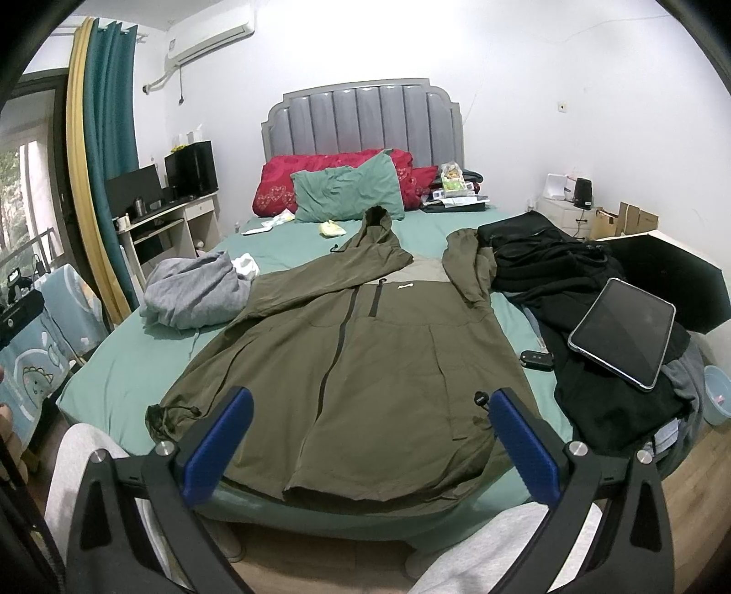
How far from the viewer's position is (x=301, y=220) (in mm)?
1454

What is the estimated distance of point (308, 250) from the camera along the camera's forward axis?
1031mm

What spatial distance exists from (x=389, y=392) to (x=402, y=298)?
28.5 centimetres

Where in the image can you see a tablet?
(623,331)

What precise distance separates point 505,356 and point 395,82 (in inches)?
77.60

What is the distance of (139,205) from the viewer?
137.0 cm

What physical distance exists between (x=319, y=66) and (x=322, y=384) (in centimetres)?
213.1

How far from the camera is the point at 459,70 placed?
4.725ft

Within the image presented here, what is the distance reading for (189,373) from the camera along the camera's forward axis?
0.453 m

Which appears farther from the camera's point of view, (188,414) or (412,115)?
(412,115)

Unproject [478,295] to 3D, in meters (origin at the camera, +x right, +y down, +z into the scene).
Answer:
(0.234, -0.024, 0.582)

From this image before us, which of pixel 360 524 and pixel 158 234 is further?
pixel 158 234

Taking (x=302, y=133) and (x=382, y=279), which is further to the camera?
(x=302, y=133)

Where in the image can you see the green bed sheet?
(128, 365)

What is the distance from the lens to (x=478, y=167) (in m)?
1.857

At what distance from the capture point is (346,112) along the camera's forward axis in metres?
1.640

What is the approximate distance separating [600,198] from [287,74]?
107.09 inches

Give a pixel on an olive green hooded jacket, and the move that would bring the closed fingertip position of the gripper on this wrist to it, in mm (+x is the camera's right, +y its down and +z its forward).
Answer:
[346,347], offset (-43, 37, 380)

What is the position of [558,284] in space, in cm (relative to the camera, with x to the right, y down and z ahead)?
(40.1, -4.6, 50.8)

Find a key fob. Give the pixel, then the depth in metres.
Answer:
(537, 359), 0.425 metres

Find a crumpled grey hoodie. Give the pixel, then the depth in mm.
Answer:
[192, 292], 588 mm

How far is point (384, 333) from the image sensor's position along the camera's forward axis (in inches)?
21.17
